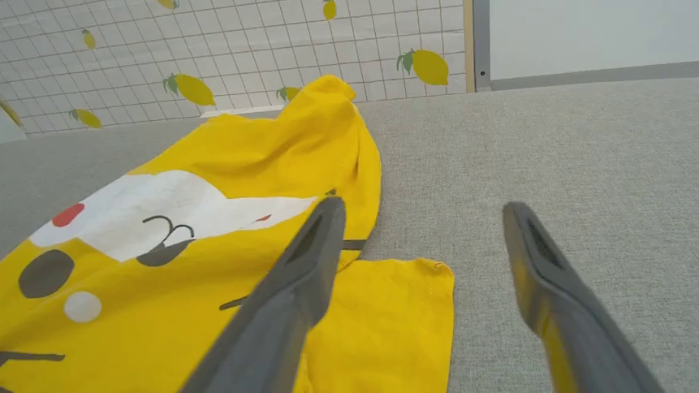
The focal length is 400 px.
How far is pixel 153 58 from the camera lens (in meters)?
1.010

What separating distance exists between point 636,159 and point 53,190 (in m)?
0.502

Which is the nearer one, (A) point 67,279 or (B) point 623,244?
(B) point 623,244

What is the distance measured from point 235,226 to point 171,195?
5.7 centimetres

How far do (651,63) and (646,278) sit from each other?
3.607 feet

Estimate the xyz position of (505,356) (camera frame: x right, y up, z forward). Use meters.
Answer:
(0.073, -0.075, 0.183)

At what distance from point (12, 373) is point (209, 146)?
176 mm

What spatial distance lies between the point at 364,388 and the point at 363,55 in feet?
2.751

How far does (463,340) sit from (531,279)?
12.8cm

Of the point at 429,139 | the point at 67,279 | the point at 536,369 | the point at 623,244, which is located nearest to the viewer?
the point at 536,369

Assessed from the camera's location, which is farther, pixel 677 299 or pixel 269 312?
pixel 677 299

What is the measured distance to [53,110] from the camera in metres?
1.166

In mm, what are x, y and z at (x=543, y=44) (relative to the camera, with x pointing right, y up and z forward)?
(518, 407, 989)

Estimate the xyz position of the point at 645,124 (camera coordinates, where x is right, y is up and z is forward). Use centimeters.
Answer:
(25.1, 6.0, 30.4)

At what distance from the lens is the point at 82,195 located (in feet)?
1.250

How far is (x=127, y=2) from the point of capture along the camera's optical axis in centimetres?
92.8

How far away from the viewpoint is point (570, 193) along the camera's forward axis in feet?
0.826

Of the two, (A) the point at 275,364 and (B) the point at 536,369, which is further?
(B) the point at 536,369

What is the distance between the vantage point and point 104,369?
21.3 cm

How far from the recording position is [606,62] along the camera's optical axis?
38.81 inches

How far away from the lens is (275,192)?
0.311m

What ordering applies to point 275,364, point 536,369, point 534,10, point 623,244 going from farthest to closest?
point 534,10 > point 623,244 > point 536,369 > point 275,364

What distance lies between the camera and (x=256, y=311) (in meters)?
0.074
